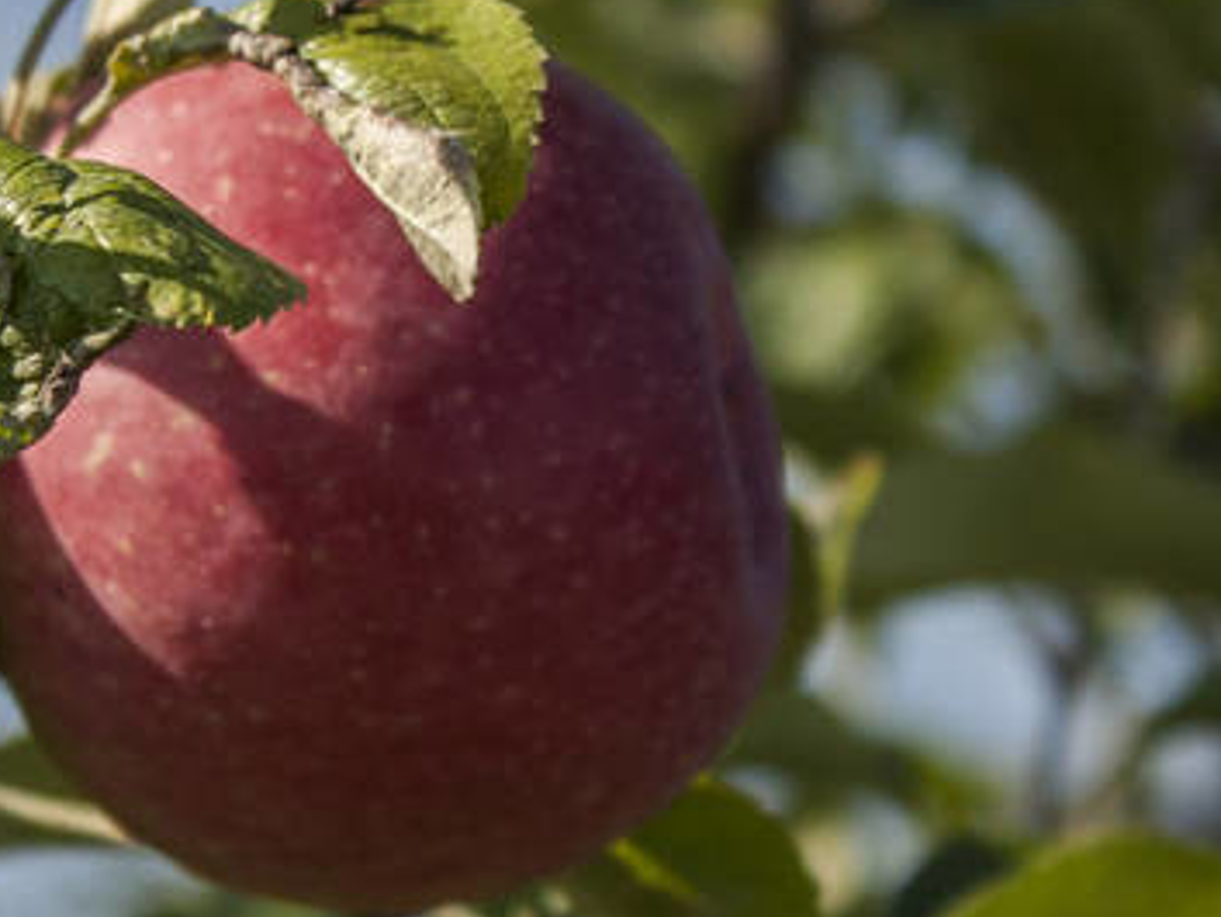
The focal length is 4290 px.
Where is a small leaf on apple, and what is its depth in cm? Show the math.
Pixel: (389, 98)
Endpoints: (164, 19), (530, 157)
Apparent span = sqrt((530 - 164)^2 + (157 - 19)^2) = 391 px
Physical span ≈ 3.7 cm
Depth = focal length * physical span / apparent span = 4290 * 3.7 / 391 = 40.6 cm
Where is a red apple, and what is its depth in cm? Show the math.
Pixel: (396, 527)
Endpoints: (122, 821), (693, 202)
Apparent span = sqrt((693 - 122)^2 + (821 - 202)^2) = 842 px
Physical span ≈ 8.6 cm
Depth = focal length * physical span / apparent span = 4290 * 8.6 / 842 = 43.8 cm
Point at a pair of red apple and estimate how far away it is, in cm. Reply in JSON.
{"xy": [174, 576], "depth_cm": 42.9}
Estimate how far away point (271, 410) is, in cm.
43.0
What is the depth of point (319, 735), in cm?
43.5
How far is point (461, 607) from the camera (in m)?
0.43
